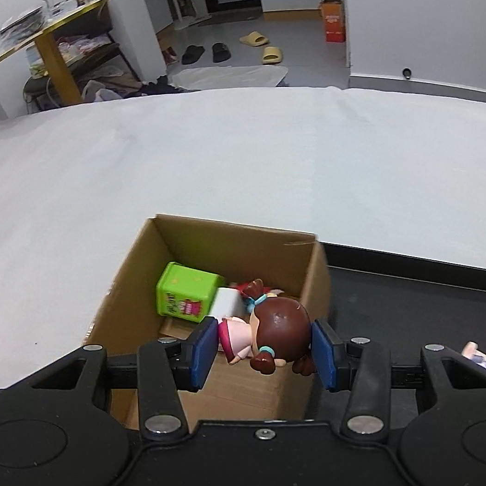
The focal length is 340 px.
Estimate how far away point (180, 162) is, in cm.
52.2
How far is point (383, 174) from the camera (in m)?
0.429
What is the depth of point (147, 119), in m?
0.640
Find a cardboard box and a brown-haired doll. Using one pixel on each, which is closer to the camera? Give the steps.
Cardboard box: at (333, 8), depth ≈ 168.6 cm
Brown-haired doll: at (279, 320), depth ≈ 12.5 cm
Depths: 12.5 < 168.6
Answer: brown-haired doll
